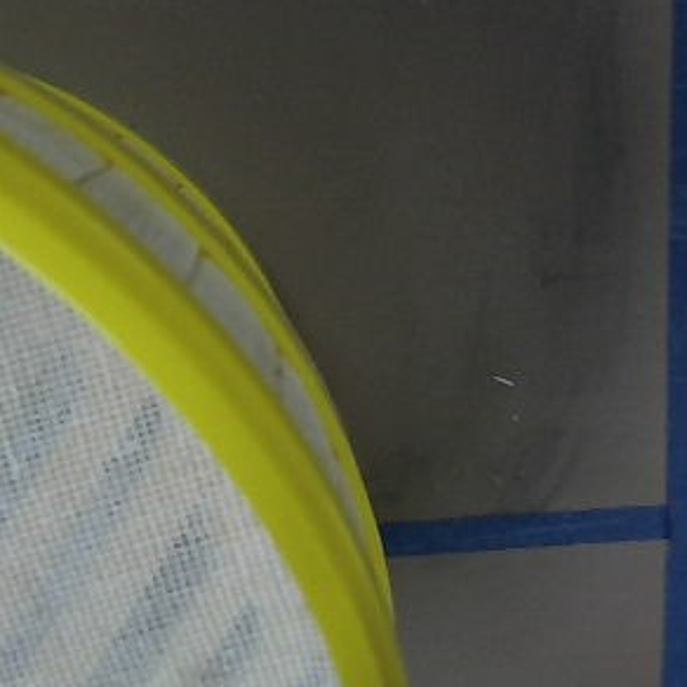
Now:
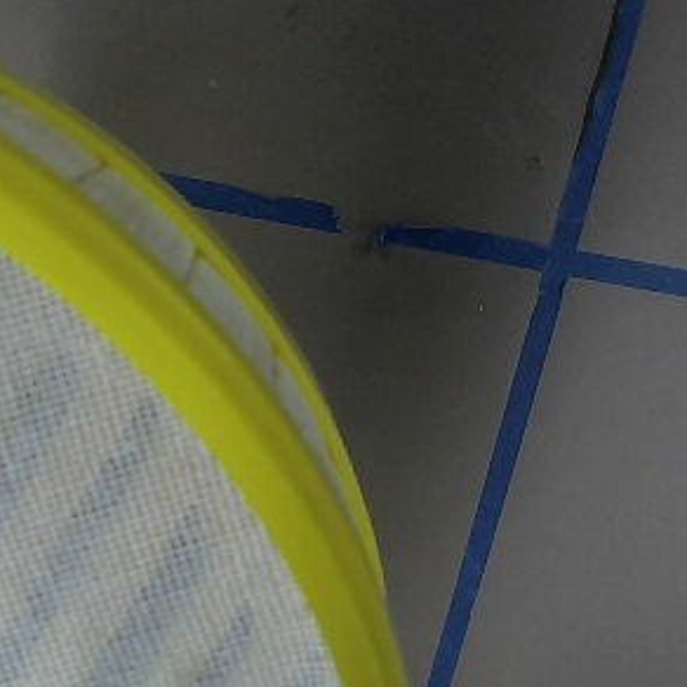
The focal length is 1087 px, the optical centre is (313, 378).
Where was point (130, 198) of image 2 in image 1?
moved
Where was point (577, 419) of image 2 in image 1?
out of view
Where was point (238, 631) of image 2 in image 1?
moved
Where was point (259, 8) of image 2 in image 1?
out of view
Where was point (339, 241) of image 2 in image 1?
out of view
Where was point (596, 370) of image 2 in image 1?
out of view
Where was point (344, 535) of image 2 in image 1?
moved
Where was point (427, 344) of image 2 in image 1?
out of view
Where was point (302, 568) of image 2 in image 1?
moved
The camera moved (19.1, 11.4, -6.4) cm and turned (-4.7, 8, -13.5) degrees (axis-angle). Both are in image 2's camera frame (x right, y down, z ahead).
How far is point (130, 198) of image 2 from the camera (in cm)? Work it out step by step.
In image 1: it moved, so can't triangulate
Estimated depth ≈ 12.7 cm
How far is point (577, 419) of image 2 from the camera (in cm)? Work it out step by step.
In image 1: out of view, so can't triangulate
Estimated depth ≈ 42.2 cm
